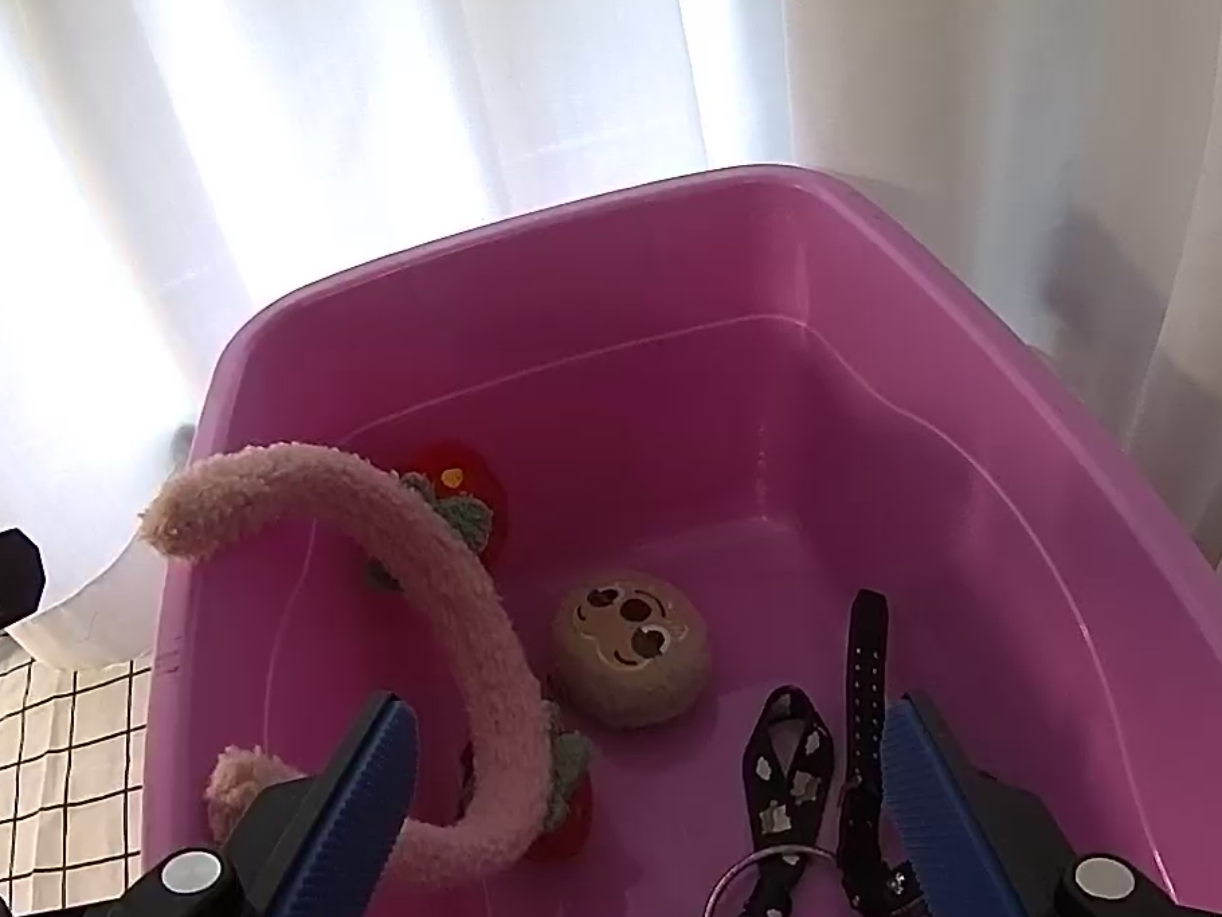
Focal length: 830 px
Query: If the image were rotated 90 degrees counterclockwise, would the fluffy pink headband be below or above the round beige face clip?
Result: below
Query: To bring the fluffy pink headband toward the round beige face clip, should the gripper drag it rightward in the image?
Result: yes
